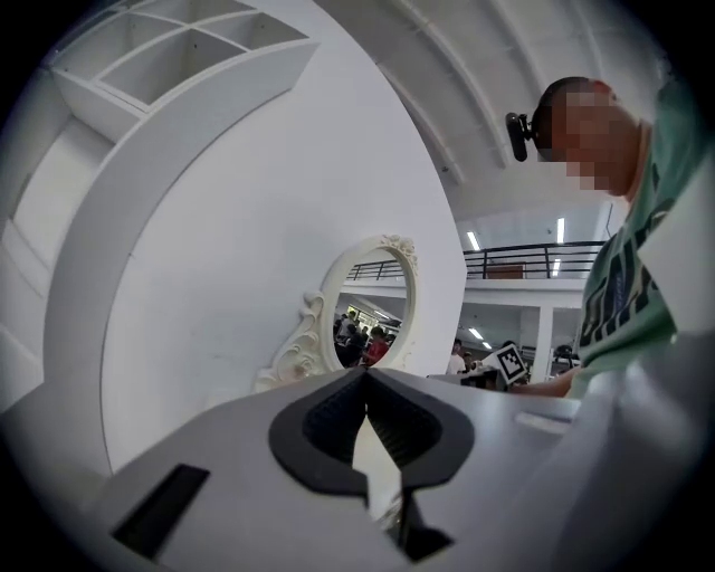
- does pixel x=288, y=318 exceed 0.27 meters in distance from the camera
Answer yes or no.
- yes
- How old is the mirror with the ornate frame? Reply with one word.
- Unknown
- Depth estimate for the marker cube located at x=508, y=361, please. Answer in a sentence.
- Its depth is about 0.230 meters.
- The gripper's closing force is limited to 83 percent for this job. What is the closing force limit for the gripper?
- The closing force limit is 83 percent.
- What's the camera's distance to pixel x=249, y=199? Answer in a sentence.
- It's 0.424 meters away.
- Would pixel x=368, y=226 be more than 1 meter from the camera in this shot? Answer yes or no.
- no
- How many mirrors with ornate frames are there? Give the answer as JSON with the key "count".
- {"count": 1}
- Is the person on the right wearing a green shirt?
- Yes, a green shirt.
